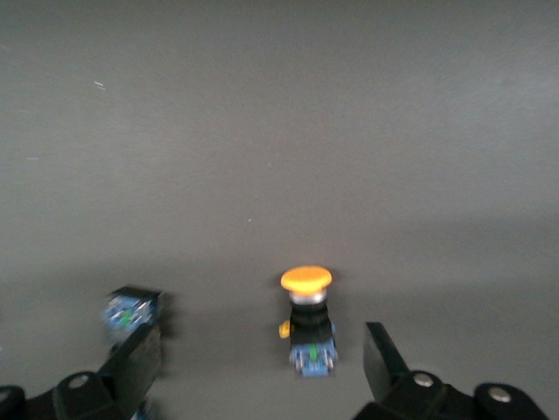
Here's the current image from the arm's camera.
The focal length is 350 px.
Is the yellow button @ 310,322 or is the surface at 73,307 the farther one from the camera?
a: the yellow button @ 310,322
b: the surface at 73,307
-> b
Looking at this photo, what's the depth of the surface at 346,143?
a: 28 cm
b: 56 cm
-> a
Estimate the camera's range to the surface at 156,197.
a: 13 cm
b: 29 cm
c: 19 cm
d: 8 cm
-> b
